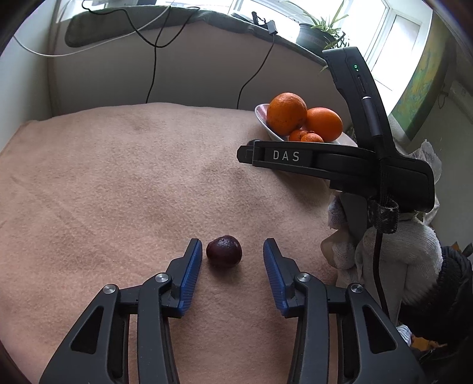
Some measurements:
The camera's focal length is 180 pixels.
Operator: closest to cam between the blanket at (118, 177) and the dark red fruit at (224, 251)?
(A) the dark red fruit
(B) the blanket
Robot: A
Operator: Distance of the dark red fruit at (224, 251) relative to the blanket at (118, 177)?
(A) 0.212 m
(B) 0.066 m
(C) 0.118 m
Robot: C
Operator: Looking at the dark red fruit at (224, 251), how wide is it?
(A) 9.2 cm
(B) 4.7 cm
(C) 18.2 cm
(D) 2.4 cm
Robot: D
